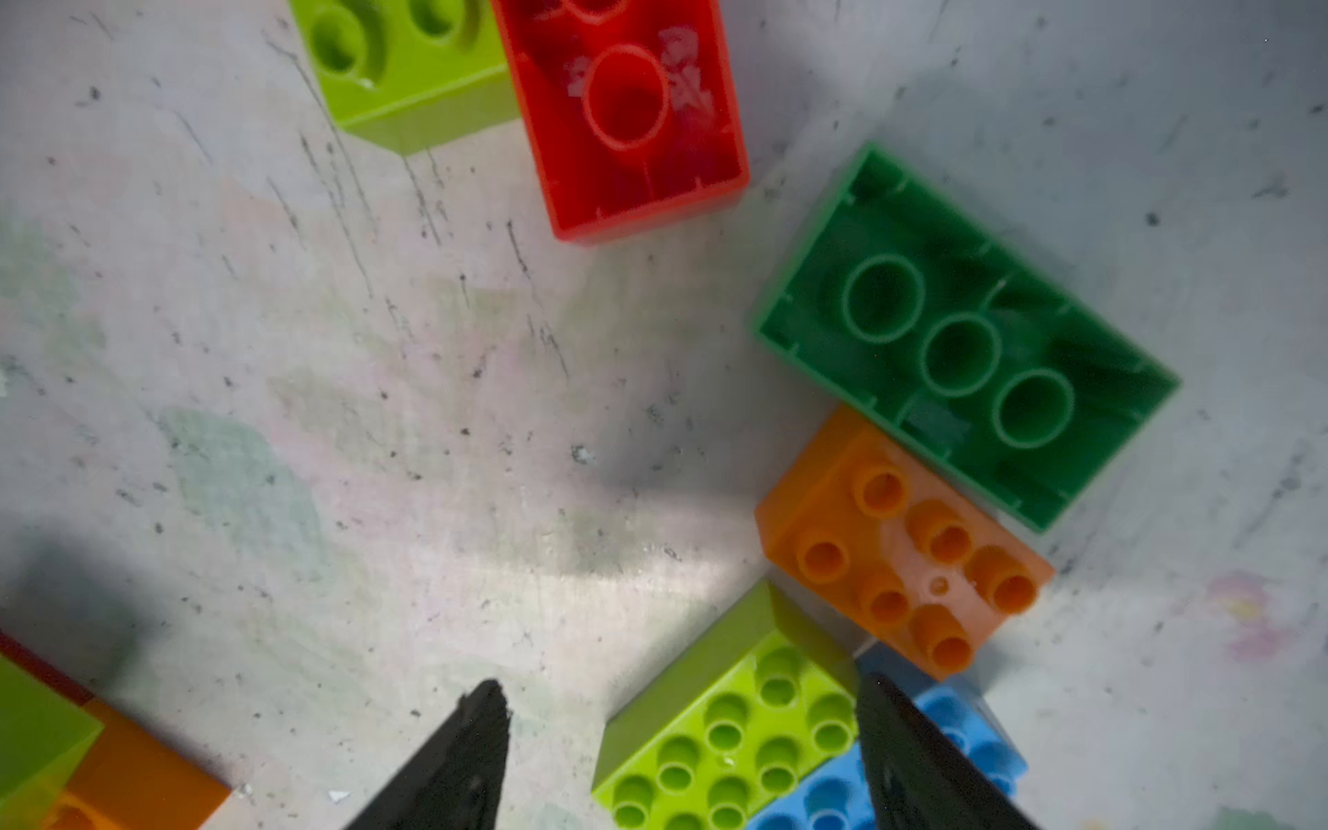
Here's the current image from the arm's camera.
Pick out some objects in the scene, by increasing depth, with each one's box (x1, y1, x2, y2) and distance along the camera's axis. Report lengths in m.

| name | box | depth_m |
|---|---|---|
| lime green toy brick | [290, 0, 519, 156] | 0.076 |
| dark green toy brick | [755, 144, 1179, 532] | 0.077 |
| orange toy brick | [756, 405, 1054, 680] | 0.091 |
| blue toy brick | [858, 645, 1029, 798] | 0.103 |
| lime green toy brick | [593, 581, 857, 830] | 0.103 |

